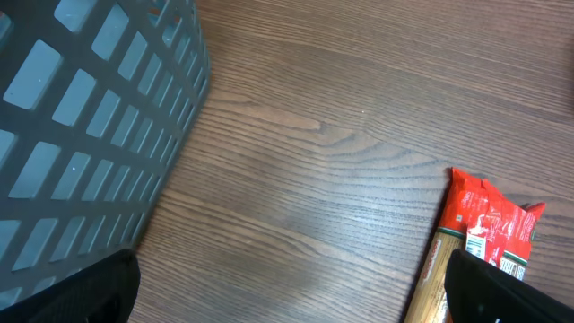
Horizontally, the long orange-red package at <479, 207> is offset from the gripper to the right.
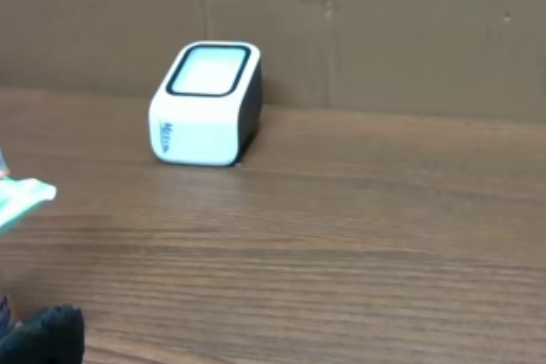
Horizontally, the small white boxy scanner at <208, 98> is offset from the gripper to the left.
